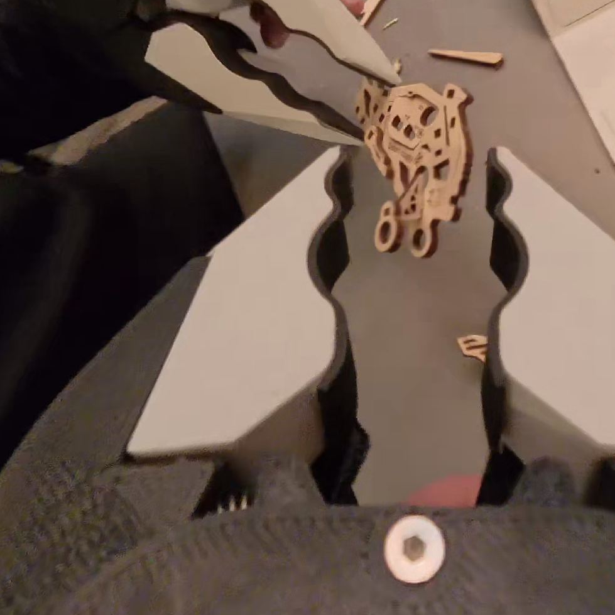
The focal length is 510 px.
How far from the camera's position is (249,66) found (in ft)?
0.712

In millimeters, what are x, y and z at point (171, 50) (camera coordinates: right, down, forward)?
(-57, -111, 216)

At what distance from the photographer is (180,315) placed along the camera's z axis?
0.089 meters

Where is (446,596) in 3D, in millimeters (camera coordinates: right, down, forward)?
(13, 26, 51)

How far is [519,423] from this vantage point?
7.2 cm

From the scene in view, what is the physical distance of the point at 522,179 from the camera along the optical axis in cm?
10.4

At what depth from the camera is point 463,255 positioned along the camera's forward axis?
0.224 m

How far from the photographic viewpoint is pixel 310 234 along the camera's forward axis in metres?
0.099

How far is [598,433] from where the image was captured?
0.204 feet

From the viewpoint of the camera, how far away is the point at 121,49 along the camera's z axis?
225 mm

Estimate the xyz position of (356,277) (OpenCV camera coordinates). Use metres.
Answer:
(0.027, -0.017, 0.263)

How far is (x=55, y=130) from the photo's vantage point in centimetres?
41.1
